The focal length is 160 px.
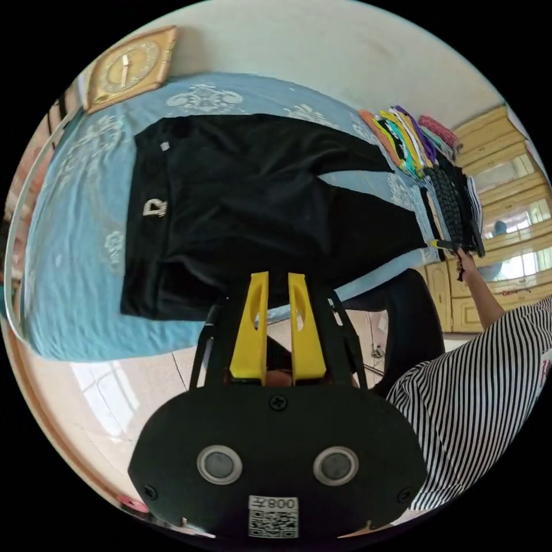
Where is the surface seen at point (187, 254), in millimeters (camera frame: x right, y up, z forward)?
(-129, 37, 209)

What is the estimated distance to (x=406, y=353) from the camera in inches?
13.23

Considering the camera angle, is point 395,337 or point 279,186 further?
point 395,337

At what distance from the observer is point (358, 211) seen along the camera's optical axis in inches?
14.05

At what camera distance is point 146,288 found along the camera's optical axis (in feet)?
0.61

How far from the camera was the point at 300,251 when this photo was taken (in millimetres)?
273

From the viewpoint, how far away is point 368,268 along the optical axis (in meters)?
0.33

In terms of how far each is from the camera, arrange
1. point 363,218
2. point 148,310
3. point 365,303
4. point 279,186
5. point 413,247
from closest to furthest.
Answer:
point 148,310, point 279,186, point 363,218, point 413,247, point 365,303

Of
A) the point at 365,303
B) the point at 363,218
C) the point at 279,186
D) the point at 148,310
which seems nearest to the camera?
the point at 148,310

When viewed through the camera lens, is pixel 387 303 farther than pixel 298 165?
Yes

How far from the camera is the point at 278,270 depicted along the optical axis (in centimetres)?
25.3

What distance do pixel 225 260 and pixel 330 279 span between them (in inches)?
7.19

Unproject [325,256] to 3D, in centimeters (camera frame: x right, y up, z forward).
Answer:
(8.9, 4.5, 29.1)

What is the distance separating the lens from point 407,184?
0.57m

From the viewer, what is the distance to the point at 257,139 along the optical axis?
0.946 ft

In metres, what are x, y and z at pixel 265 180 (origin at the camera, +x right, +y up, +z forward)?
(-0.022, 0.185, 0.268)

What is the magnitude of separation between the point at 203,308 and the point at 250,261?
96mm

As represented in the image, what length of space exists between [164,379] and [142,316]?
69.0 centimetres

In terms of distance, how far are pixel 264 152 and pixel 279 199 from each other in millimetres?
140

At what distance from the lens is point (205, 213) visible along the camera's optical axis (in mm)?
226

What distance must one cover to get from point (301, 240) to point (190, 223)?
185 millimetres

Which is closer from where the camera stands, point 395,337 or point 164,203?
point 164,203
